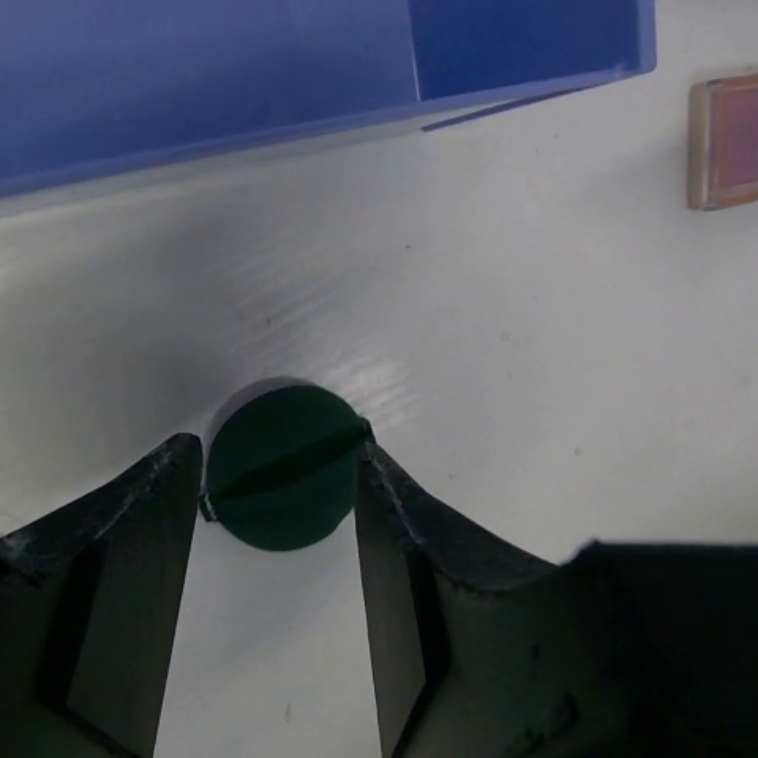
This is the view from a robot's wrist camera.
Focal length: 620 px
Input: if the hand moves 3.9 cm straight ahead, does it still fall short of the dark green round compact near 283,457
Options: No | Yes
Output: No
